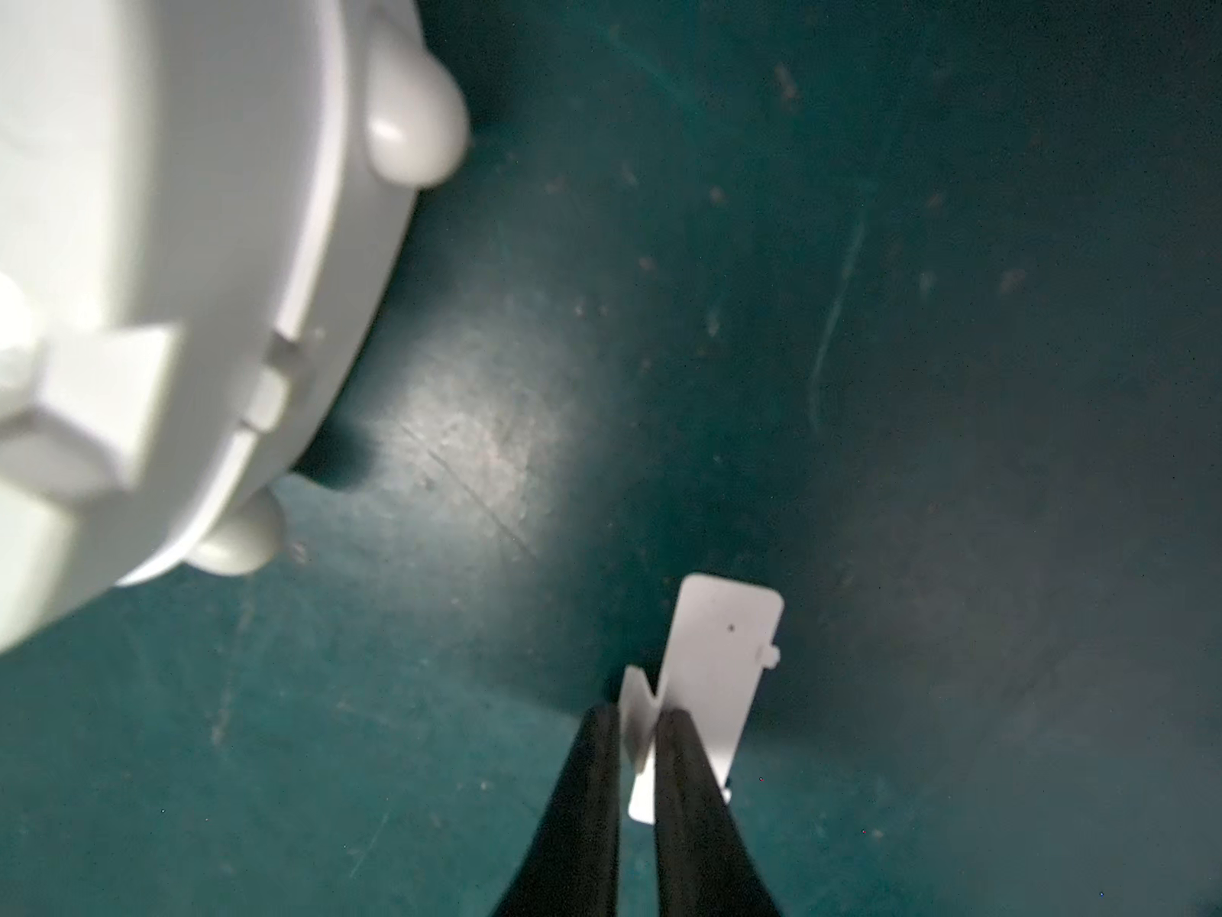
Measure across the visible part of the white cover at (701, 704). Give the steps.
Actual size ≈ 2.4 cm
Endpoints: (624, 676), (745, 720)
Size in pixels = √((745 − 624)² + (720 − 676)²) = 129 px
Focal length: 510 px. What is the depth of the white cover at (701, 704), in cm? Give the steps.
Distance from the camera = focal length × actual size ÷ size in pixels = 510 × 2.4 ÷ 129 = 9.5 cm
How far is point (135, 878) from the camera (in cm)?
13.1
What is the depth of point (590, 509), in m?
0.09
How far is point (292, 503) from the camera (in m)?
0.09
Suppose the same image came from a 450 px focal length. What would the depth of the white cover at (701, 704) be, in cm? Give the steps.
Distance from the camera = focal length × actual size ÷ size in pixels = 450 × 2.4 ÷ 129 = 8.4 cm
